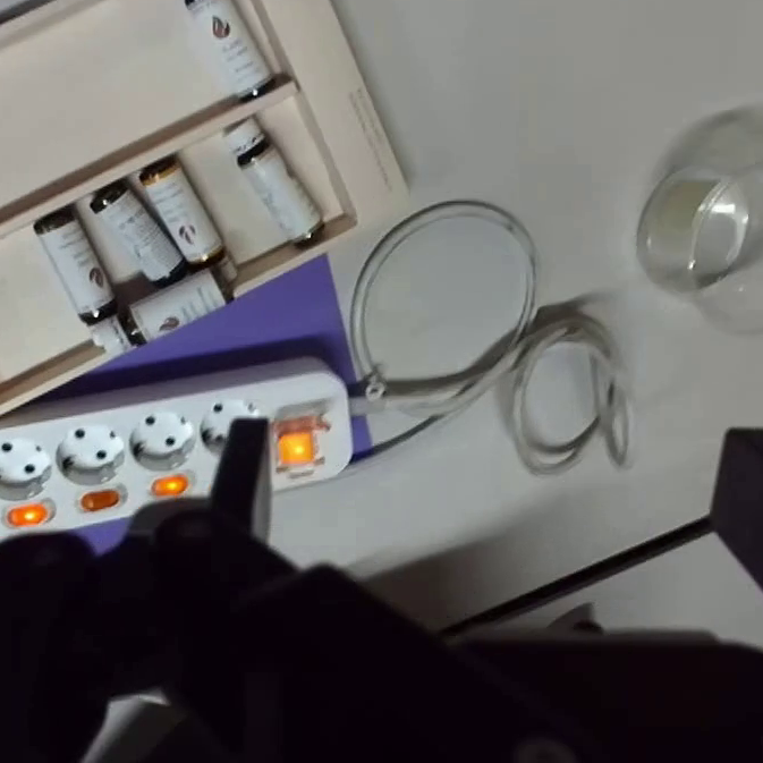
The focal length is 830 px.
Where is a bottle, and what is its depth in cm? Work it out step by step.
Pixel: (274, 183)
Endpoints: (235, 124), (314, 241)
Span in the image = √((314 − 235)² + (241 − 124)²) = 141 px
Actual span ≈ 8.1 cm
Depth = focal length × actual span / span in the image = 830 × 8.1 / 141 = 47.7 cm
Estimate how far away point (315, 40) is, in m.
0.468
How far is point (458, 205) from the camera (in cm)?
54.4
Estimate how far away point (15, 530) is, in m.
0.499
